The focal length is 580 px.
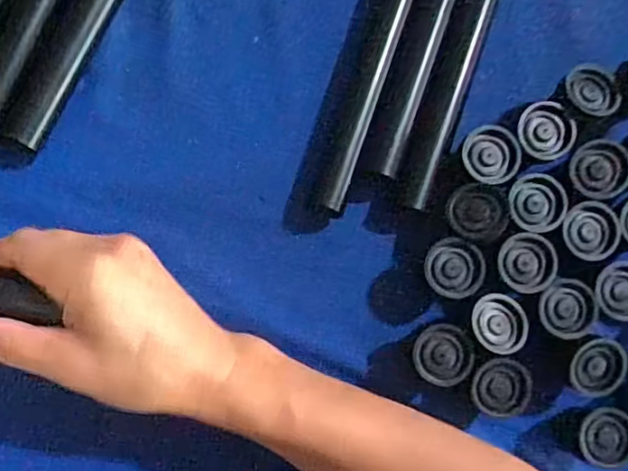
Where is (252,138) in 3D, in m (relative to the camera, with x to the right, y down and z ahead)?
(-0.041, -0.062, 0.380)

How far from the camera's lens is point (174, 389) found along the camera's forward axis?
0.275m

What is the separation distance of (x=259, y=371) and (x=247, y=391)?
15 millimetres

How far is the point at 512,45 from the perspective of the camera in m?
0.414

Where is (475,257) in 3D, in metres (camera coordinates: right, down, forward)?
(0.094, 0.014, 0.353)

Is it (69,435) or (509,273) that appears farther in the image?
(69,435)

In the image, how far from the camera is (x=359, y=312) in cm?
36.7

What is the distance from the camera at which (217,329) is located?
30.0cm

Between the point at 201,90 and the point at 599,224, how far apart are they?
0.258m

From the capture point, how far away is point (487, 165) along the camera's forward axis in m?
0.365

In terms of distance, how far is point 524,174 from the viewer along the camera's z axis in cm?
36.4

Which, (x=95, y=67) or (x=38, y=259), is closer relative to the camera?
(x=38, y=259)

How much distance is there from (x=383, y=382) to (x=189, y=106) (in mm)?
214

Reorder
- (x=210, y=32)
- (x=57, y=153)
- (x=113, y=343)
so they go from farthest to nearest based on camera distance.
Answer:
(x=210, y=32)
(x=57, y=153)
(x=113, y=343)

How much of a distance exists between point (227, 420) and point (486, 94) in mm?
275

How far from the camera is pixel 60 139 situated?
13.81 inches

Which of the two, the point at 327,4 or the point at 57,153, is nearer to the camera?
the point at 57,153

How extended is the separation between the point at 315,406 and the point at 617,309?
0.194m

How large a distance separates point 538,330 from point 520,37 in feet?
0.642

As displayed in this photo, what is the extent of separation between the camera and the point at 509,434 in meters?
0.354

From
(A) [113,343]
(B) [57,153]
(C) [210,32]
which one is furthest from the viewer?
(C) [210,32]

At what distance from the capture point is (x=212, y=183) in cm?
37.3

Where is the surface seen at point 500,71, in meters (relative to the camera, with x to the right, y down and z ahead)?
(0.121, -0.106, 0.411)
